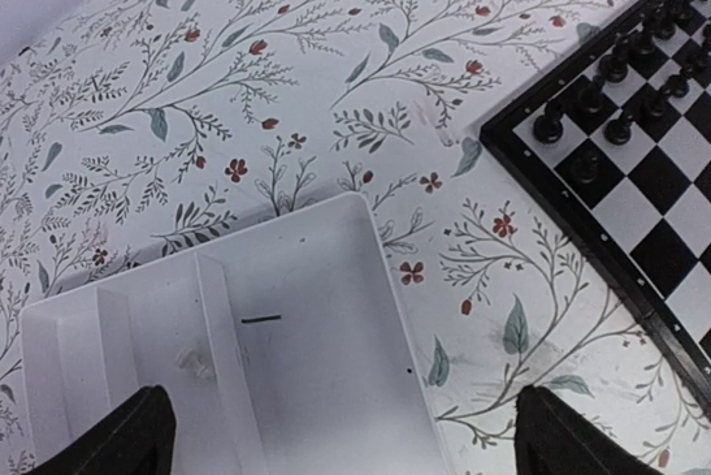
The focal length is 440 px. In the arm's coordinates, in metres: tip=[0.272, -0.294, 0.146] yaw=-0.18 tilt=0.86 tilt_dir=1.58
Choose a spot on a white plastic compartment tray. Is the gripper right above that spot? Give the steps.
White plastic compartment tray: at (312, 419)
Going straight down, the gripper lands at: (399, 388)
Error right in the picture ≈ -0.049 m
Error up in the picture ≈ -0.018 m
Picture right, in the arm's axes = (cos(yaw), sin(yaw)) = (cos(-0.18), sin(-0.18)) = (0.984, -0.179)
Picture up, in the arm's axes = (-sin(yaw), cos(yaw)) = (0.179, 0.984)
Move = error right × picture right + error up × picture up = -0.049 × (0.984, -0.179) + (-0.018) × (0.179, 0.984) = (-0.051, -0.009) m
Target = tip + move = (0.272, -0.294) + (-0.051, -0.009) = (0.221, -0.303) m
Distance to move = √((-0.051)² + (-0.009)²) = 0.052 m
Lined up (within 0.02 m)? 0.052 ≥ 0.02, so no
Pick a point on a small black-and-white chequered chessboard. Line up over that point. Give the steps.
Small black-and-white chequered chessboard: at (667, 217)
Going straight down, the gripper lands at: (399, 388)
Error right in the picture ≈ 0.156 m
Error up in the picture ≈ 0.075 m
Picture right, in the arm's axes = (cos(yaw), sin(yaw)) = (cos(-0.18), sin(-0.18)) = (0.984, -0.179)
Picture up, in the arm's axes = (-sin(yaw), cos(yaw)) = (0.179, 0.984)
Move = error right × picture right + error up × picture up = 0.156 × (0.984, -0.179) + 0.075 × (0.179, 0.984) = (0.167, 0.046) m
Target = tip + move = (0.272, -0.294) + (0.167, 0.046) = (0.439, -0.248) m
Distance to move = √(0.167² + 0.046²) = 0.173 m
Lined up before moving (within 0.02 m)? 0.173 ≥ 0.02, so no
